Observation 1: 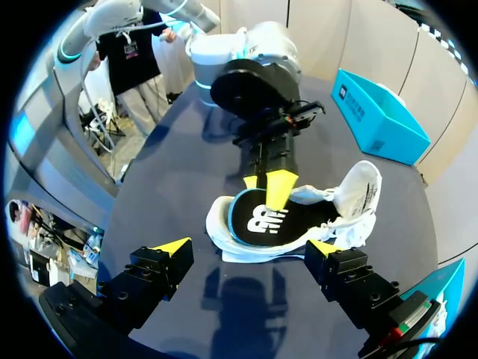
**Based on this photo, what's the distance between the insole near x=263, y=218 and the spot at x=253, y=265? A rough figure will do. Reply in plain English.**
Going straight from the insole near x=263, y=218 to the spot at x=253, y=265 covers 0.13 metres.

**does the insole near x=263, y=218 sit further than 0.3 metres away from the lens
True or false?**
False.

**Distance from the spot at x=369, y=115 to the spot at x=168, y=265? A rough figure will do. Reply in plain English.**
Measured in 3D, the distance from the spot at x=168, y=265 to the spot at x=369, y=115 is 0.51 metres.

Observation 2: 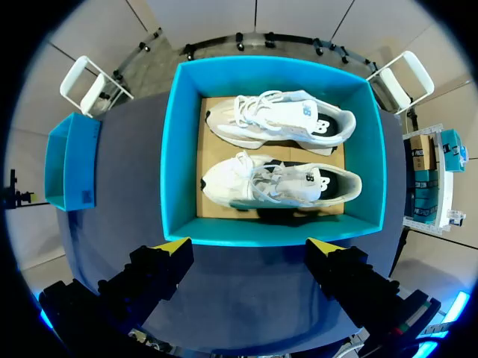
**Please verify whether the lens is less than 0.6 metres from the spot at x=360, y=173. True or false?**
True.

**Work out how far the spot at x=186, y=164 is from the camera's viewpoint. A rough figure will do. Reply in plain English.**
In camera coordinates, the spot at x=186, y=164 has a depth of 0.28 metres.

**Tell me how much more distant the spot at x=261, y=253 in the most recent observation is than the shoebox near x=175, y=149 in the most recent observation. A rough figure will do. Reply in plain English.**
Seen from the camera, the spot at x=261, y=253 in the most recent observation lies further off than the shoebox near x=175, y=149 in the most recent observation by about 0.11 metres.

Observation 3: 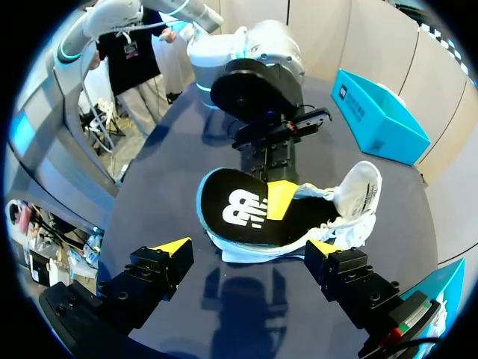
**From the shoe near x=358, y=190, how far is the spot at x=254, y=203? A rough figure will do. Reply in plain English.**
In the real scene, the shoe near x=358, y=190 and the spot at x=254, y=203 are separated by 0.12 metres, point to point.

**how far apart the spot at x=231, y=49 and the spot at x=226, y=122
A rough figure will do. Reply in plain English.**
The 3D distance between the spot at x=231, y=49 and the spot at x=226, y=122 comes to 0.23 metres.

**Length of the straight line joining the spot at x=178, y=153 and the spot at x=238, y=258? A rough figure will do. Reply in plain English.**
The distance of the spot at x=178, y=153 from the spot at x=238, y=258 is about 0.28 metres.

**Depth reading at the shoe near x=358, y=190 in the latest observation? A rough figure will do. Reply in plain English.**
The shoe near x=358, y=190 in the latest observation sits 0.15 metres from the camera.

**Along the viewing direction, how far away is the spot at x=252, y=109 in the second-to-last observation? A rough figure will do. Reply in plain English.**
Relative to the camera, the spot at x=252, y=109 in the second-to-last observation sits at a depth of 0.24 metres.

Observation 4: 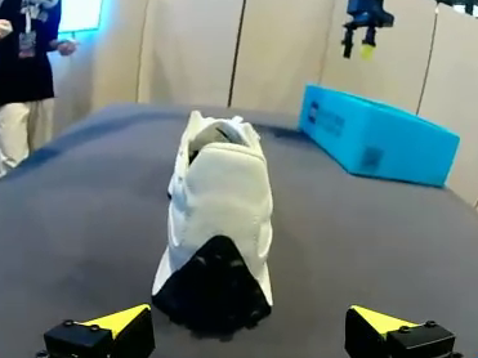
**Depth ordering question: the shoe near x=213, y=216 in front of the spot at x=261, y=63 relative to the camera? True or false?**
True.

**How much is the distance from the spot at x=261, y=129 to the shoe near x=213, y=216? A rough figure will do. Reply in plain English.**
In the real scene, the spot at x=261, y=129 and the shoe near x=213, y=216 are separated by 0.61 metres, point to point.

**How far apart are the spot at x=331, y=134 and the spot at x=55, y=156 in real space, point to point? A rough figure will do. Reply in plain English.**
The 3D distance between the spot at x=331, y=134 and the spot at x=55, y=156 comes to 0.58 metres.

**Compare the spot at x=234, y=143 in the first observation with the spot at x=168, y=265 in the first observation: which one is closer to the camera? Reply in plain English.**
Comparing the spot at x=234, y=143 in the first observation and the spot at x=168, y=265 in the first observation, the smaller distance from the camera belongs to the spot at x=168, y=265 in the first observation.

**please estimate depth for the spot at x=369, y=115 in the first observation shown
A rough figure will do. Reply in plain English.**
In camera coordinates, the spot at x=369, y=115 in the first observation shown has a depth of 0.32 metres.

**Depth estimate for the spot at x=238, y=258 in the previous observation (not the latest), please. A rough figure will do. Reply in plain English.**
The scene depth at the spot at x=238, y=258 in the previous observation (not the latest) is 0.22 metres.

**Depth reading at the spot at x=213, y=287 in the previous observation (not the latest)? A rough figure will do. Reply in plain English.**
The depth of the spot at x=213, y=287 in the previous observation (not the latest) is 0.21 metres.

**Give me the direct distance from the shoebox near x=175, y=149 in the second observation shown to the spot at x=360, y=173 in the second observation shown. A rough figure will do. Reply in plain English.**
As the crow flies, the shoebox near x=175, y=149 in the second observation shown to the spot at x=360, y=173 in the second observation shown is 0.36 metres.

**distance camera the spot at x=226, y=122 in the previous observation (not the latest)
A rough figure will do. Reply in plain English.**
The depth of the spot at x=226, y=122 in the previous observation (not the latest) is 0.42 metres.

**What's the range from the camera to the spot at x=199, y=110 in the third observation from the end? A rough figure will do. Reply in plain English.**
The distance from the camera to the spot at x=199, y=110 in the third observation from the end comes out to 0.33 metres.

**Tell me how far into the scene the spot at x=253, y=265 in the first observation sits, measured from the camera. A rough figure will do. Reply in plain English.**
The spot at x=253, y=265 in the first observation has a depth from the camera of 0.23 metres.

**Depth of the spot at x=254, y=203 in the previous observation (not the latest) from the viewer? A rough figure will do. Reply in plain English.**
The spot at x=254, y=203 in the previous observation (not the latest) sits 0.14 metres from the camera.

